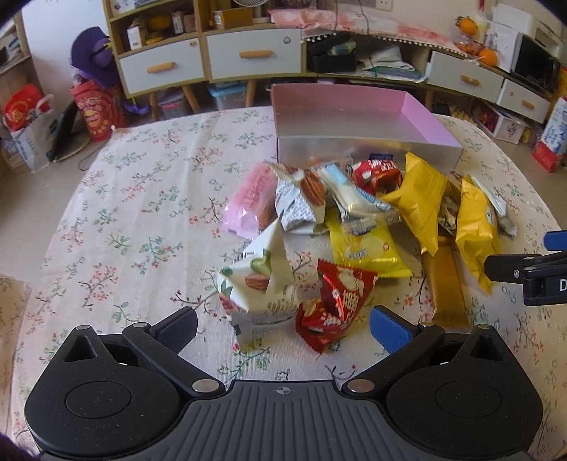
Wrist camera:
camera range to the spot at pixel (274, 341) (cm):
19.1
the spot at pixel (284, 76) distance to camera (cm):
91.8
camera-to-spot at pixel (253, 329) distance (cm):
16.6
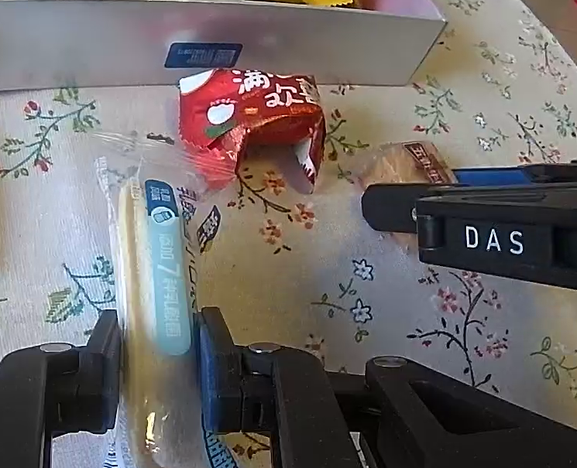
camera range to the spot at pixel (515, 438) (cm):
7.4
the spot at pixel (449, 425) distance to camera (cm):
8.8
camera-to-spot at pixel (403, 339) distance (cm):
21.2
